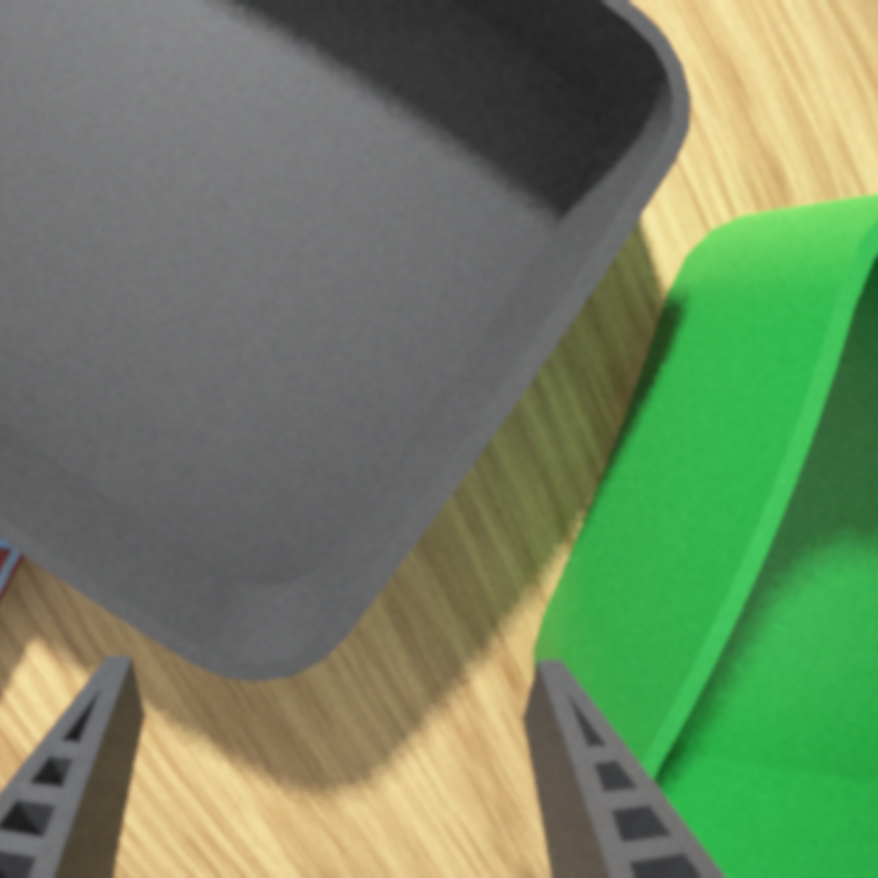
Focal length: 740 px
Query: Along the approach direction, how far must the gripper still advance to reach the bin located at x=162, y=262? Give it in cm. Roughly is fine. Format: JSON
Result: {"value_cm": 12}
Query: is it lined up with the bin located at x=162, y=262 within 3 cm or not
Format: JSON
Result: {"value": false}
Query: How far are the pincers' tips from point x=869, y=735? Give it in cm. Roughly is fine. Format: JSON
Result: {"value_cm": 27}
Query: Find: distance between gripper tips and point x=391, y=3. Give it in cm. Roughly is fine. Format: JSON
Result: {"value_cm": 19}
